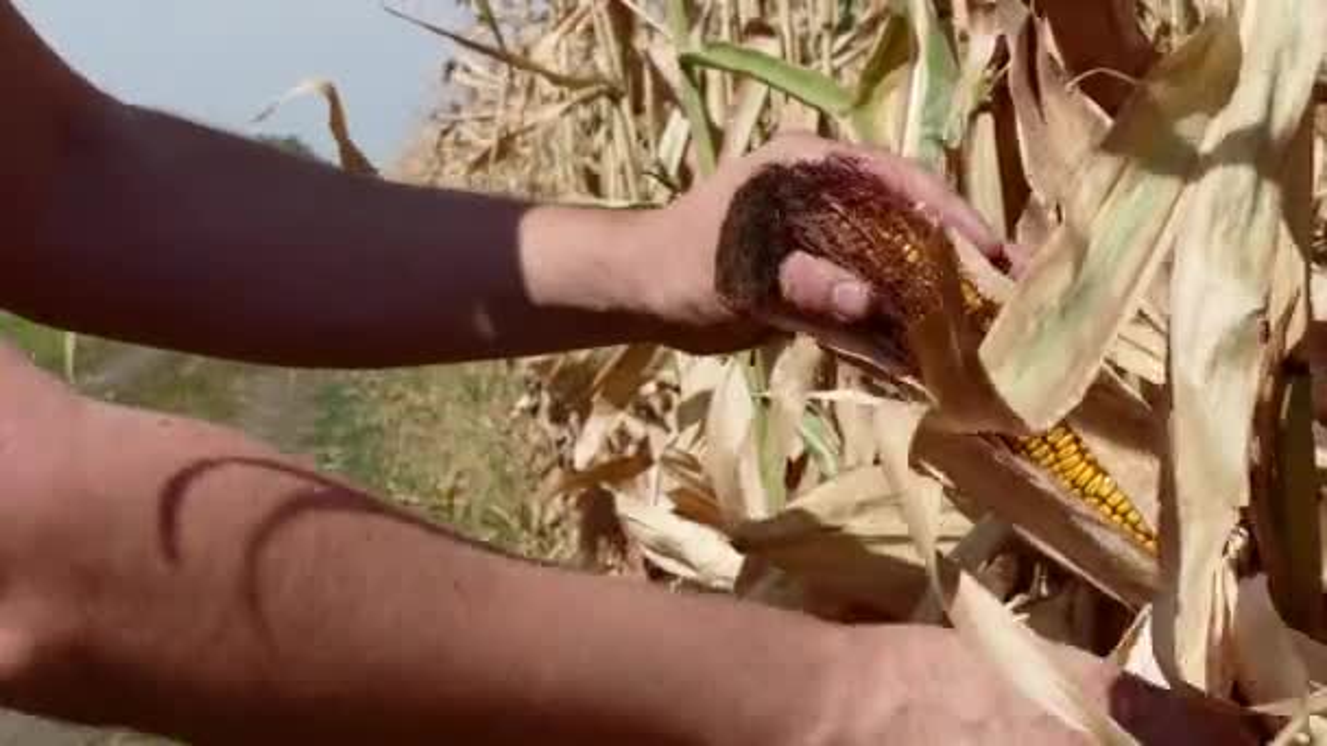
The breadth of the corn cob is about 0.05 metres.
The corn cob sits 1.56 metres from the camera.
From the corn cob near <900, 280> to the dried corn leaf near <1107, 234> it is 0.15 metres.
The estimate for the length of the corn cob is 0.23 metres.
